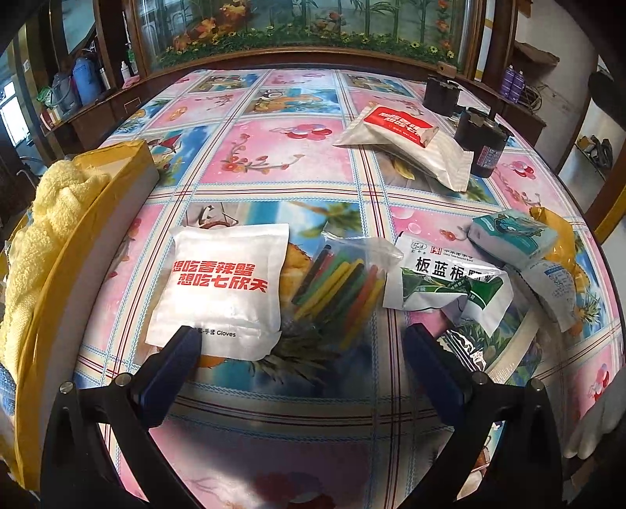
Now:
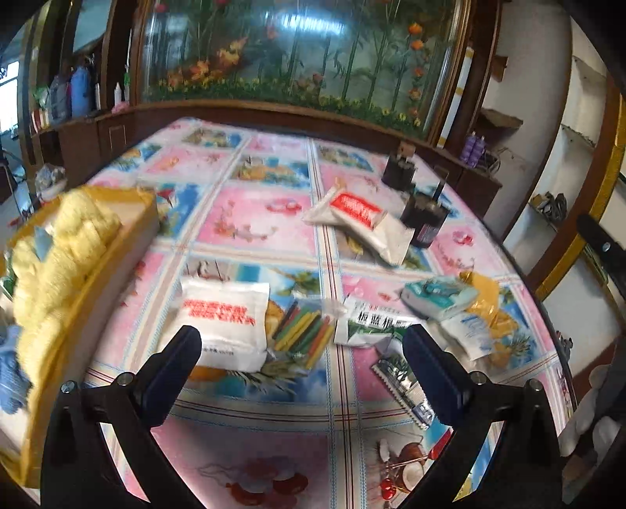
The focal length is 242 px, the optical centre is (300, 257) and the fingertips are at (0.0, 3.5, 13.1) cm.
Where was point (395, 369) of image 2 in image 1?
[468, 343]
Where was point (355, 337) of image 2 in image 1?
[414, 298]
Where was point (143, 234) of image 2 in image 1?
[133, 187]
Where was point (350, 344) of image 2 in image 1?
[407, 309]
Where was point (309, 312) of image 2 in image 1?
[347, 261]
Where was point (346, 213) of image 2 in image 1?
[387, 129]
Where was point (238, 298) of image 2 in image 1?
[244, 250]
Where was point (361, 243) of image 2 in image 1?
[410, 166]
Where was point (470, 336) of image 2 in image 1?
[558, 295]
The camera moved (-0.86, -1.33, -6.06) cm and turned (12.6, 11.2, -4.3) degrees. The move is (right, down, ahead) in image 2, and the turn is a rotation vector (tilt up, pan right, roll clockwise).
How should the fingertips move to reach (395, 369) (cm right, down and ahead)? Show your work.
Match in image 1: (468, 343)
Lens distortion: large, but it mostly cancels out here
Corrected for the turn = (468, 343) rotated by (-12.6, -11.2, 4.3) degrees = (411, 407)
Shift in y = 407 − 369 = 38 px
Pixels from centre = 407 − 257 = 150 px
Depth = (focal length × move down − pixels from centre × move ahead) ÷ shift = (242 × (-1.33) − 150 × (-6.06)) ÷ 38 = (-321.86 − (-909)) ÷ 38 = 587.14 ÷ 38 = 15.5 cm
Right of the camera ≈ 7.0 cm
Down from the camera ≈ 8.3 cm
From the fingertips = (right, down, depth) − fingertips = (7.0, 8.3, 15.5) − (0.0, 3.5, 13.1) = (7.0, 4.8, 2.4) cm
If I closed now, would that point be between the fingertips? no
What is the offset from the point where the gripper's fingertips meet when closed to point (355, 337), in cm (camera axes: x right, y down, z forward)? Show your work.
Match in image 1: (414, 298)
Lens distortion: too large to triangulate
Depth ≈ 16.7 cm
Right of the camera ≈ 4.0 cm
Down from the camera ≈ 5.9 cm
From the fingertips = (right, down, depth) − fingertips = (4.0, 5.9, 16.7) − (0.0, 3.5, 13.1) = (4.0, 2.4, 3.6) cm
If I closed now, would that point be between the fingertips? no
